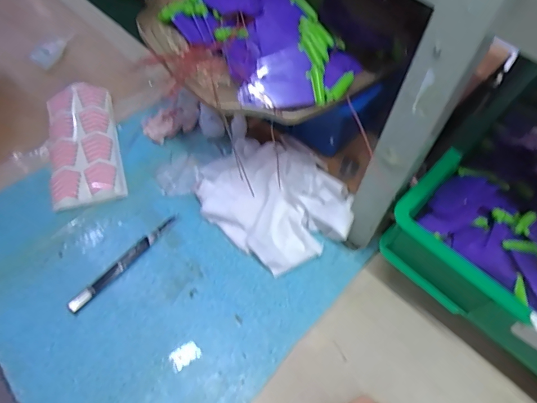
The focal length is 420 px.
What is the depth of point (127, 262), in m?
0.525
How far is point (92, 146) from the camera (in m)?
0.613
